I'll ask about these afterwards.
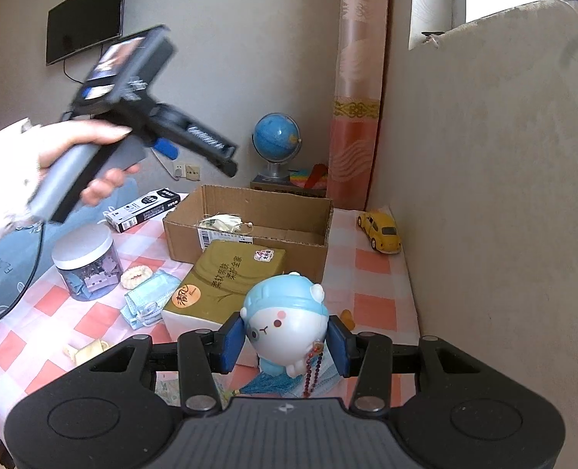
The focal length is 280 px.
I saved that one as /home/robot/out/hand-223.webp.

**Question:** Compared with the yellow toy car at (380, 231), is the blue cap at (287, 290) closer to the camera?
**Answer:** Yep.

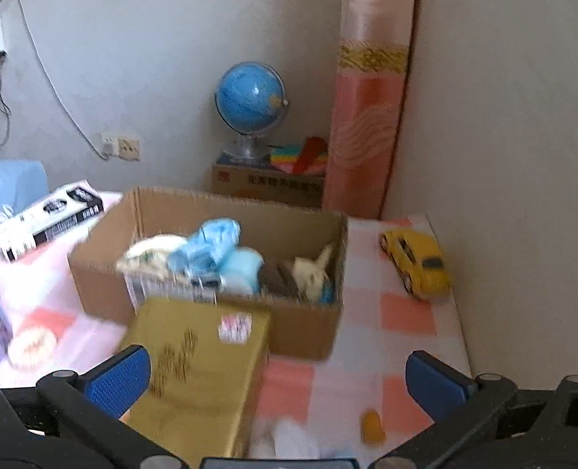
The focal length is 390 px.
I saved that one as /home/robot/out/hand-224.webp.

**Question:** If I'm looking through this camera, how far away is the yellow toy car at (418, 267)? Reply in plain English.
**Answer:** The range from the camera to the yellow toy car at (418, 267) is 391 mm.

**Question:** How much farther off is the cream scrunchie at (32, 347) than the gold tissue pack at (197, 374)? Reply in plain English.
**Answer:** Behind the gold tissue pack at (197, 374), at a greater camera distance, sits the cream scrunchie at (32, 347), by 59 mm.

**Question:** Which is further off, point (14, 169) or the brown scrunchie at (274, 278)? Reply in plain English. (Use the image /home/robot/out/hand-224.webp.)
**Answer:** In terms of distance to the camera, between point (14, 169) and the brown scrunchie at (274, 278) the larger belongs to point (14, 169).

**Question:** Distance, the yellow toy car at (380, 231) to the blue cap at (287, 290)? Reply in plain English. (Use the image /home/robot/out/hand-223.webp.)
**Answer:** Straight-line distance, the yellow toy car at (380, 231) to the blue cap at (287, 290): 357 mm.

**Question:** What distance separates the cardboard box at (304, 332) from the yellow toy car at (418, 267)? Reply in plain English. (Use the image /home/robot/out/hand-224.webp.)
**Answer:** distance from the cardboard box at (304, 332) to the yellow toy car at (418, 267) is roughly 162 mm

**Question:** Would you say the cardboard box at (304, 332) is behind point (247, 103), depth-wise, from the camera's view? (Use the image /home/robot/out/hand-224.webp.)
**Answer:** Nope.

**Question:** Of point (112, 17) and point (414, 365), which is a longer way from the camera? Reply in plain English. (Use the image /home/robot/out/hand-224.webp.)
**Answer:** Out of point (112, 17) and point (414, 365), the one further from the camera is point (112, 17).

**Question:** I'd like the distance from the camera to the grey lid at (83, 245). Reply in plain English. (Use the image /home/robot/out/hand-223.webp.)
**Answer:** From where the picture was taken, the grey lid at (83, 245) is about 318 mm away.

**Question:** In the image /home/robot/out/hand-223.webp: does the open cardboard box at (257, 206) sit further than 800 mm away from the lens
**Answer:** Nope.

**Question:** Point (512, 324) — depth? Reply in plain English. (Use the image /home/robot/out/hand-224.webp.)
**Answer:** The camera sees point (512, 324) at a depth of 267 mm.

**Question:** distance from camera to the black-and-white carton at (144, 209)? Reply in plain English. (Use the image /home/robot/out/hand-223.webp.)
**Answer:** The distance from the camera to the black-and-white carton at (144, 209) comes out to 514 mm.

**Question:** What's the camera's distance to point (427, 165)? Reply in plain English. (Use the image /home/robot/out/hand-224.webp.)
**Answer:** The depth of point (427, 165) is 599 mm.

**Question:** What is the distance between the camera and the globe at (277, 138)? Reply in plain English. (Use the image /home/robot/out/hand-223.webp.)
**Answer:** The globe at (277, 138) has a depth from the camera of 1132 mm.

